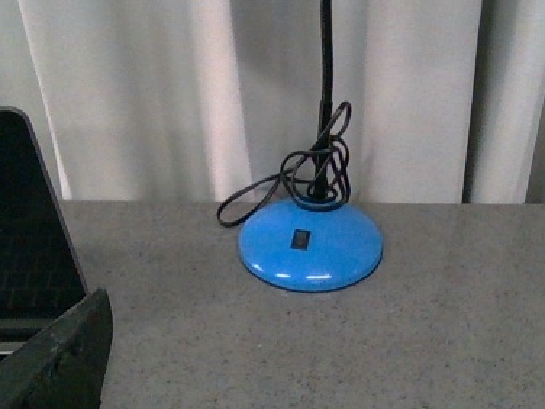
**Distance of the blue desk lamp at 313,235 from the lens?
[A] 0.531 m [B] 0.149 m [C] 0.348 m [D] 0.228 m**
A

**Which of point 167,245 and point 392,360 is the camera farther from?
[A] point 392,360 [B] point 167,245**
B

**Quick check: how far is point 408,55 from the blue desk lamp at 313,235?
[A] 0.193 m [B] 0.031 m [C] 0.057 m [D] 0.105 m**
A

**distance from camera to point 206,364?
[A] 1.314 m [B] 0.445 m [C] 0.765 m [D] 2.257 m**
B

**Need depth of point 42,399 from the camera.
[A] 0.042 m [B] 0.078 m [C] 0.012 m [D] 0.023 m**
B

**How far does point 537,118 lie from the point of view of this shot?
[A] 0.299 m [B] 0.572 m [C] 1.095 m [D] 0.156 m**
B

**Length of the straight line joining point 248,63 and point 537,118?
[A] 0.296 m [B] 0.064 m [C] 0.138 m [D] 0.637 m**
A

